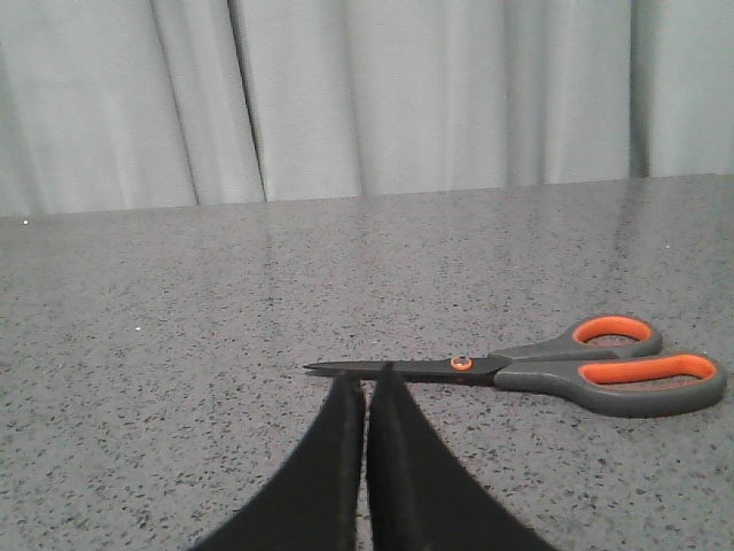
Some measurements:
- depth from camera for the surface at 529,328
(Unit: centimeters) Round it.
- 33 cm
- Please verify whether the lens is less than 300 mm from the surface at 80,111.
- No
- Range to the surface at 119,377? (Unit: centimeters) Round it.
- 30 cm
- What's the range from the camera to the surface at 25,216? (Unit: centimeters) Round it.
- 60 cm
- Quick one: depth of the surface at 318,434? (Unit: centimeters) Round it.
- 9 cm
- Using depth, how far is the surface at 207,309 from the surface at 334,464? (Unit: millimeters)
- 313 mm
